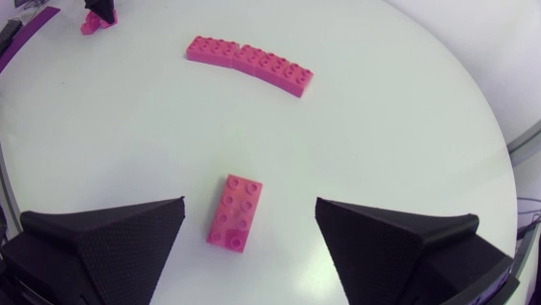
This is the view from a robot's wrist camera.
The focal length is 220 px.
Query: In this picture, how far from the camera is the spot at (159,198)? A rough figure will do.
Result: About 186 millimetres.
Query: Estimate depth: the spot at (269,108). A rough figure will do.
Result: About 242 millimetres.
Query: Seen from the camera, which is farther off, the large brick at (234,211) or the spot at (228,144)?
Result: The spot at (228,144).
Query: What's the depth to the spot at (119,76)? A rough figure will do.
Result: About 236 millimetres.
Query: What's the depth to the spot at (365,190)? A rough figure will do.
Result: About 219 millimetres.
Query: Which sits further from the lens, the spot at (410,174) or the spot at (371,23)?
Result: The spot at (371,23).
Query: Measure the straight-line distance from the spot at (365,190) to the large brick at (234,211). A rough figure will do.
Result: About 140 millimetres.
